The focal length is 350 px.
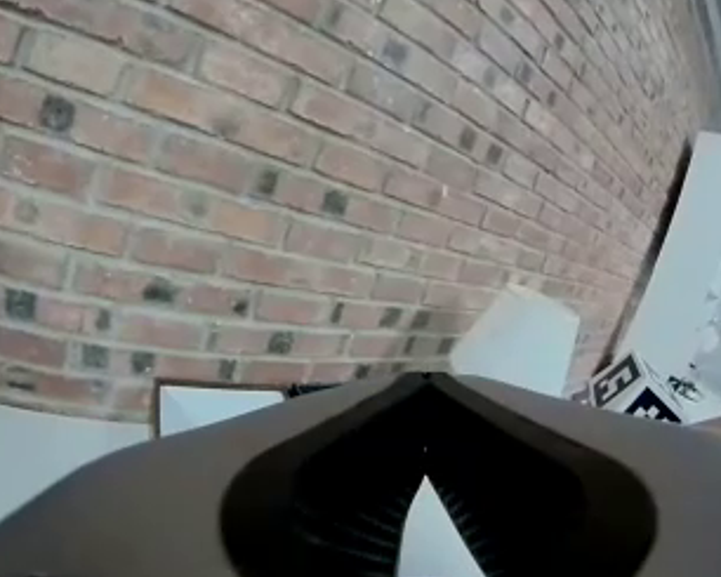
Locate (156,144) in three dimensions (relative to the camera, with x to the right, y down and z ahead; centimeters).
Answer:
(-24.6, -15.6, 37.7)

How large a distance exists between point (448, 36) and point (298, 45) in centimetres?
25.4

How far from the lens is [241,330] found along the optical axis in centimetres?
54.6

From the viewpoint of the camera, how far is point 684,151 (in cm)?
115.4

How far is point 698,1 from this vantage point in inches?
30.89

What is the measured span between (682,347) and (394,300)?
130.3 cm

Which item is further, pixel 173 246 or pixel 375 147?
pixel 375 147

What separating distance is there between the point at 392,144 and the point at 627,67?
837 millimetres

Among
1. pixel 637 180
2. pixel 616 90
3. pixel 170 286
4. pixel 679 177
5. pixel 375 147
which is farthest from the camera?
pixel 679 177

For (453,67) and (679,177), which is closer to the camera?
(453,67)

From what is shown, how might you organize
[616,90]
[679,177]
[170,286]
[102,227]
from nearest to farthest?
[102,227] < [170,286] < [616,90] < [679,177]

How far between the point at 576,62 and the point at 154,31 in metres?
0.825

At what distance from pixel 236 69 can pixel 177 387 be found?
44.8 centimetres

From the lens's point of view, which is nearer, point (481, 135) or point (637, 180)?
point (481, 135)

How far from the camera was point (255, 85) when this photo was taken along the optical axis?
0.390 metres

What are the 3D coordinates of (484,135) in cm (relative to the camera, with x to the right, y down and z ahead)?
(22.6, -27.7, 58.1)

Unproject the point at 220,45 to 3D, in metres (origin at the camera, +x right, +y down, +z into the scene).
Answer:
(-0.177, -0.274, 0.348)

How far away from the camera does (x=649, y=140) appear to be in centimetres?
91.6

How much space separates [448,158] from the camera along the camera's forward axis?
22.48 inches

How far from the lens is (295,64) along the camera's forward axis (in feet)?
1.296

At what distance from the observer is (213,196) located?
43.6 centimetres

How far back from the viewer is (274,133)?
430mm

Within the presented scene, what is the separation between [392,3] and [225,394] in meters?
0.639
